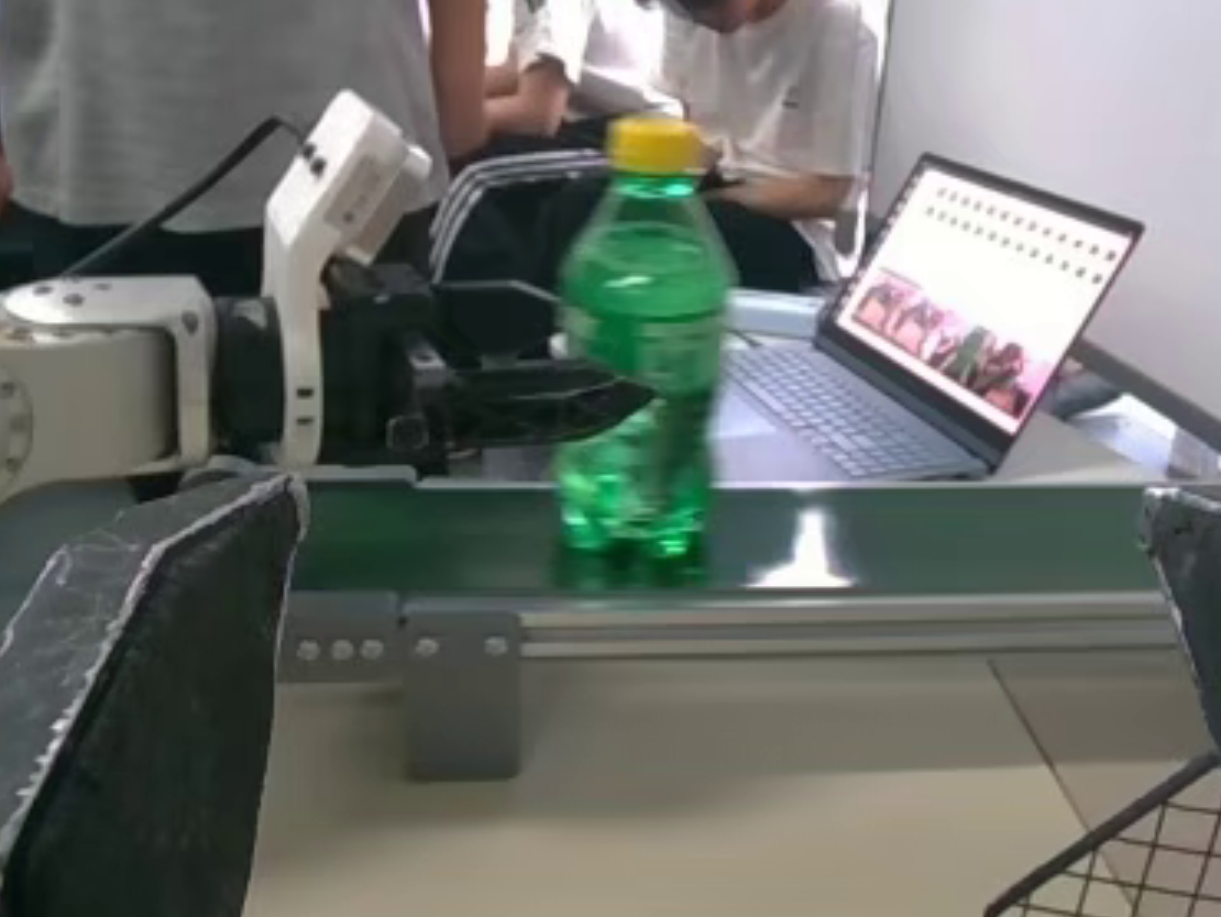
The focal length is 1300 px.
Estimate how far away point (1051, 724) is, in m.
0.501
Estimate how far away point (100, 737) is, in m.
0.064
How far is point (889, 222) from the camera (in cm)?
120.8
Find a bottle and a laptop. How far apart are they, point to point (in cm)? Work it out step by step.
Bottle: at (645, 278), depth ≈ 44.3 cm
Laptop: at (938, 351), depth ≈ 113.0 cm
Difference in the image plane ≈ 26.5 cm
Depth difference = 113.0 - 44.3 = 68.7 cm
Total distance = √(difference in the image plane² + depth difference²) = √(26.5² + 68.7²) = 73.6 cm
